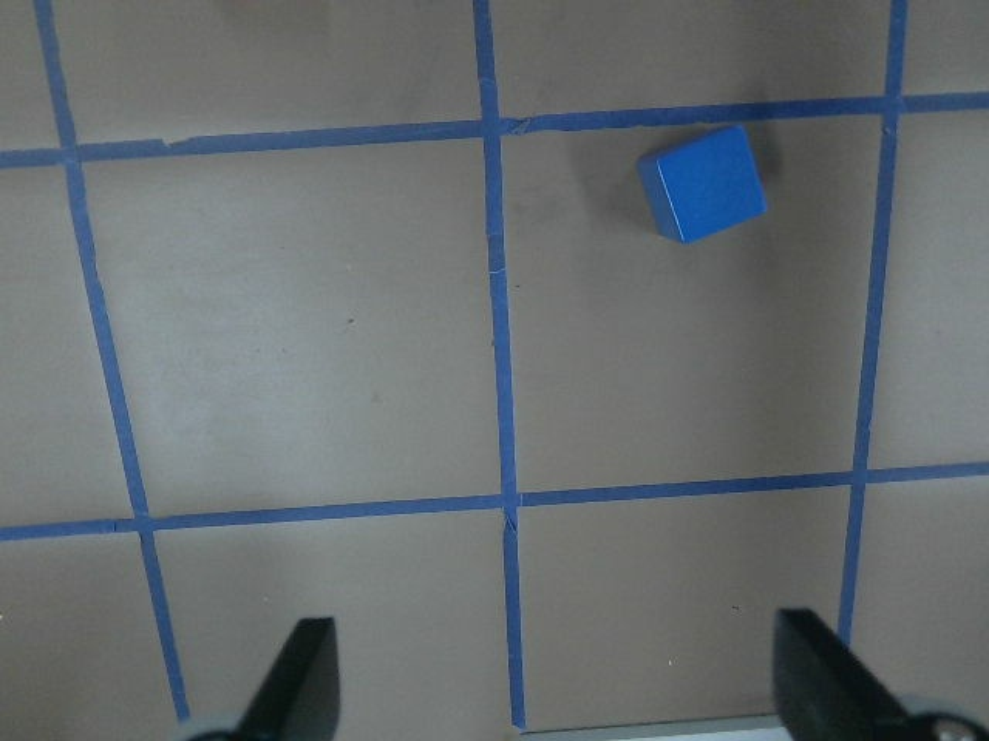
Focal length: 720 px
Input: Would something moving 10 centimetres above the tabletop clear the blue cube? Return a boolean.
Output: True
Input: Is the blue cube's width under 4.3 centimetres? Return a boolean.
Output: False
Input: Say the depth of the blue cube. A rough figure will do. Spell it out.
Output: Thirty-eight centimetres.
